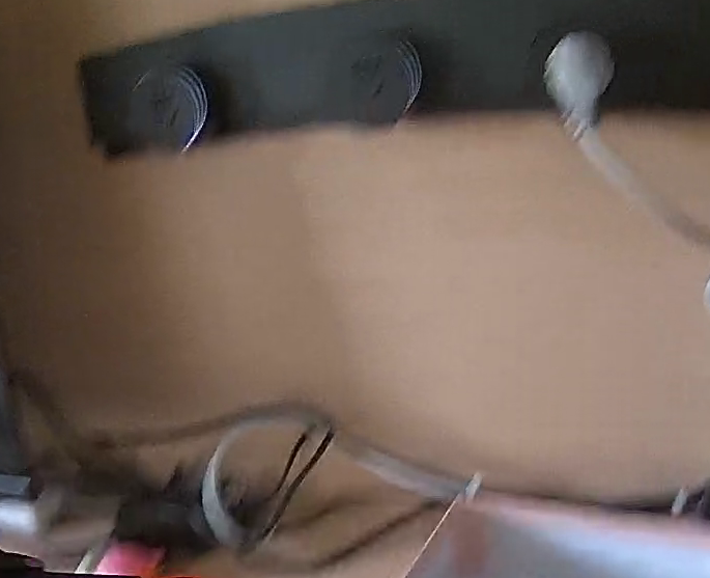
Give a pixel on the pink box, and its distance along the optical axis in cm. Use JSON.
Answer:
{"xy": [598, 573], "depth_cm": 43.8}

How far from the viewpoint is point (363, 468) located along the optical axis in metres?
0.578

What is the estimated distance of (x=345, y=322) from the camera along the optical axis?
1.798 ft

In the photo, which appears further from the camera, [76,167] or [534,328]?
[76,167]

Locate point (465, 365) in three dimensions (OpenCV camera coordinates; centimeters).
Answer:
(7.6, 5.2, 52.4)

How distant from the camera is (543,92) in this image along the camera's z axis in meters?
0.442

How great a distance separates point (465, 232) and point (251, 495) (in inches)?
11.02

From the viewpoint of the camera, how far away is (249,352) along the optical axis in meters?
0.582

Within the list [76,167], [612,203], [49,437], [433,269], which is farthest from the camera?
[49,437]

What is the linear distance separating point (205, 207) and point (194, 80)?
96mm

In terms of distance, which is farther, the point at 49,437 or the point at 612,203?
the point at 49,437

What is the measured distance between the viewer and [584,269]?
0.476m

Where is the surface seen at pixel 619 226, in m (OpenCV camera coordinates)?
(0.161, -0.043, 0.460)

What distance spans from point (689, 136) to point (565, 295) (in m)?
0.131

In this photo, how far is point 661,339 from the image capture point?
1.540 feet

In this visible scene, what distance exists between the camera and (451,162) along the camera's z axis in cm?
48.6

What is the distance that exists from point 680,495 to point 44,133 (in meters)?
0.552

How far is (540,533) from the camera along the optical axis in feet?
1.486
